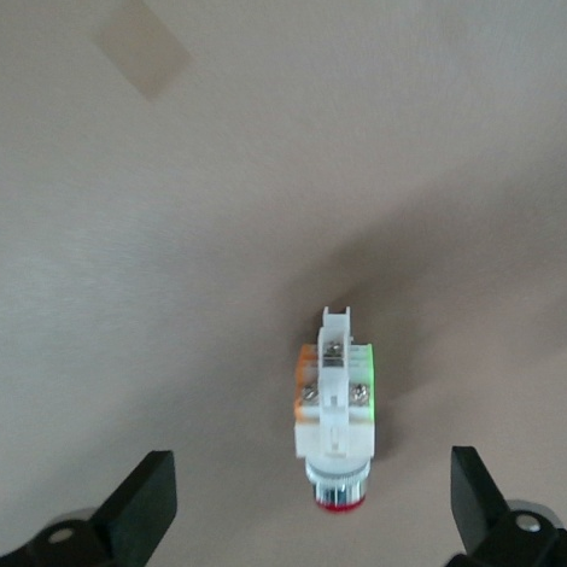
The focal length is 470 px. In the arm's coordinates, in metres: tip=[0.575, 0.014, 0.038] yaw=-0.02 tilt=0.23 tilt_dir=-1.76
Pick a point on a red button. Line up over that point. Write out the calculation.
Red button: at (334, 409)
Spot straight below the gripper: (318, 441)
Gap right in the picture ≈ 0.007 m
Gap up in the picture ≈ 0.014 m
Picture right, in the arm's axes = (cos(yaw), sin(yaw)) = (cos(-0.02), sin(-0.02)) = (1.000, -0.020)
Picture up, in the arm's axes = (-sin(yaw), cos(yaw)) = (0.020, 1.000)
Move = gap right · picture right + gap up · picture up = 0.007 · (1.000, -0.020) + 0.014 · (0.020, 1.000) = (0.007, 0.014) m
New position = tip + move = (0.575, 0.014) + (0.007, 0.014) = (0.582, 0.028) m
Distance to move = √(0.007² + 0.014²) = 0.016 m
Lined up before the move (within 0.02 m)? 0.016 < 0.02, so yes
